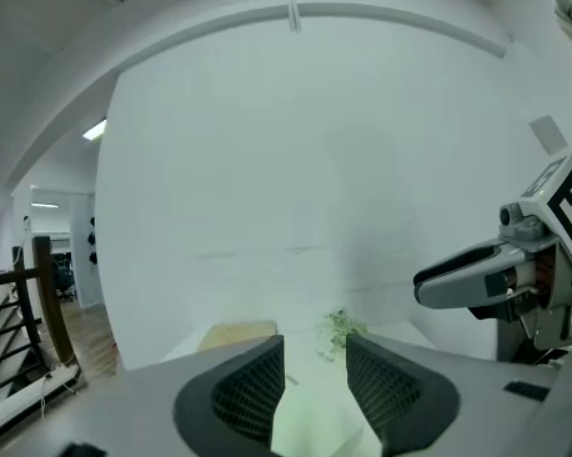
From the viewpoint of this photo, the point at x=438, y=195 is 54.7cm away.
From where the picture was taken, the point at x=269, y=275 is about 62.7cm away.
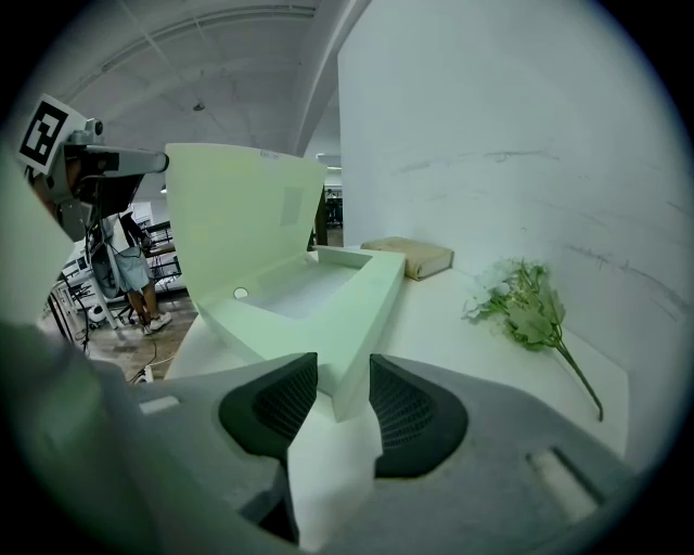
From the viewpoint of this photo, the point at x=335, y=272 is 37.3cm away.
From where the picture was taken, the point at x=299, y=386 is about 8.2cm away.
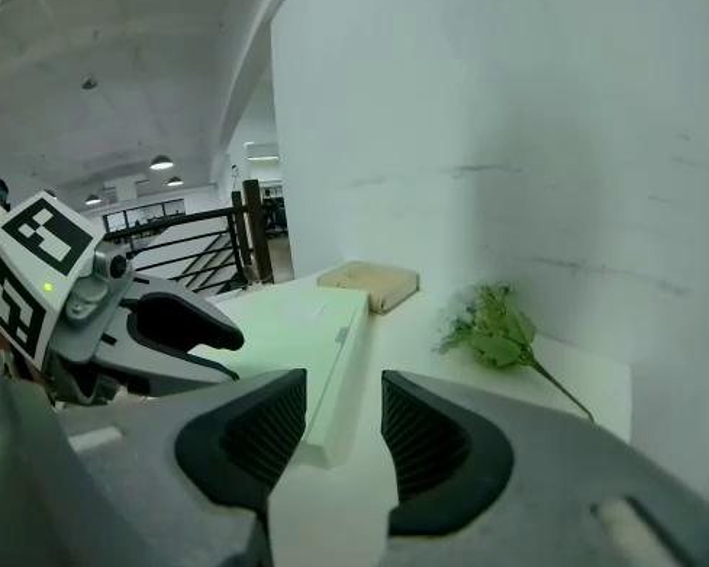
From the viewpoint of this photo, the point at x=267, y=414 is 7.1cm away.
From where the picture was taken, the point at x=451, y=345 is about 35.4cm away.
